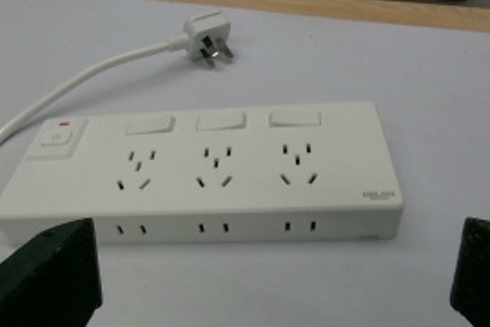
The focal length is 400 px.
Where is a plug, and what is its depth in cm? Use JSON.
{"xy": [209, 26], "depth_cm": 31.3}
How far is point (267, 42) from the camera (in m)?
0.350
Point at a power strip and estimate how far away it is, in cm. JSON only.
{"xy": [273, 173], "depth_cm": 20.7}
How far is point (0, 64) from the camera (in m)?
0.377
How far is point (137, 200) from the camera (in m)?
0.204
